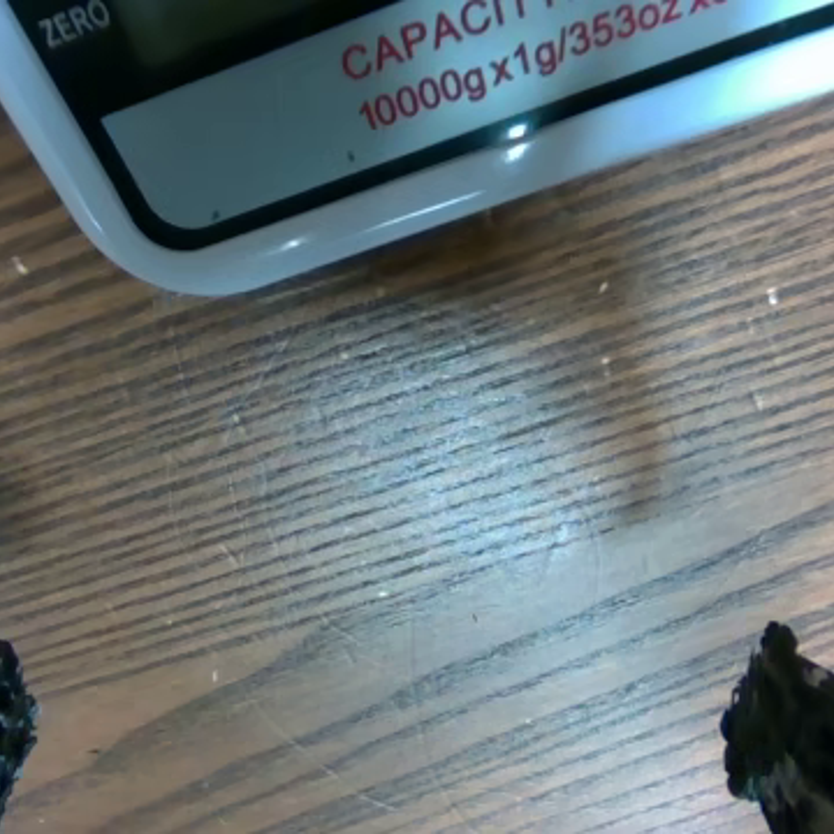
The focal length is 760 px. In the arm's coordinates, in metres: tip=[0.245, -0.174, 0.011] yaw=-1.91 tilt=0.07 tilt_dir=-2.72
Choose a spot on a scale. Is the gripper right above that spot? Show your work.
Scale: at (262, 135)
Going straight down, the gripper lands at: (383, 570)
Gap right in the image ≈ -0.012 m
Gap up in the image ≈ 0.066 m
Image right, in the arm's axes = (cos(yaw), sin(yaw)) = (cos(-1.91), sin(-1.91)) = (-0.333, -0.943)
Image up, in the arm's axes = (-sin(yaw), cos(yaw)) = (0.943, -0.333)
Move = gap right × image right + gap up × image up = -0.012 × (-0.333, -0.943) + 0.066 × (0.943, -0.333) = (0.066, -0.011) m
Target = tip + move = (0.245, -0.174) + (0.066, -0.011) = (0.311, -0.185) m
Length of the move = √(0.066² + (-0.011)²) = 0.067 m
Lined up (within 0.02 m)? 0.067 ≥ 0.02, so no
